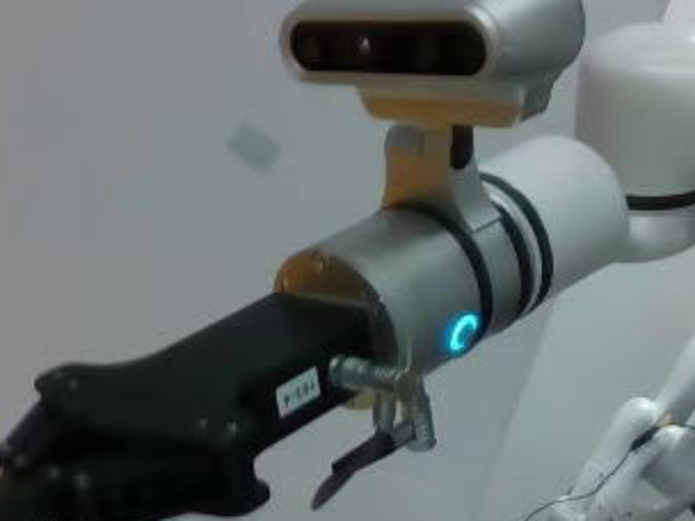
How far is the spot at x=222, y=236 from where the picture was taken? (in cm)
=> 84.8
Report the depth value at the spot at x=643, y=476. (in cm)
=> 201.7
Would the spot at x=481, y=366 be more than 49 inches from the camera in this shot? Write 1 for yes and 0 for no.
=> 0
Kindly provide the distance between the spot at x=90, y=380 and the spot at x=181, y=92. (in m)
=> 0.444
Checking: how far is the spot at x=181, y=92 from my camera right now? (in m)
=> 0.848
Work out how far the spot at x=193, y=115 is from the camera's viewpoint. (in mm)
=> 848
